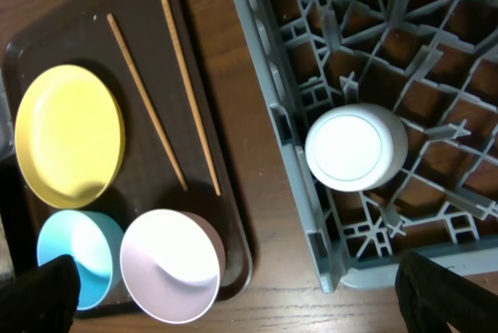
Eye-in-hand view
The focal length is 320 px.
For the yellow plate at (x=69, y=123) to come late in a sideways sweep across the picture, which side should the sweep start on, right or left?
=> right
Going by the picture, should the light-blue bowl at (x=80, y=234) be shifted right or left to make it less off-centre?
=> right
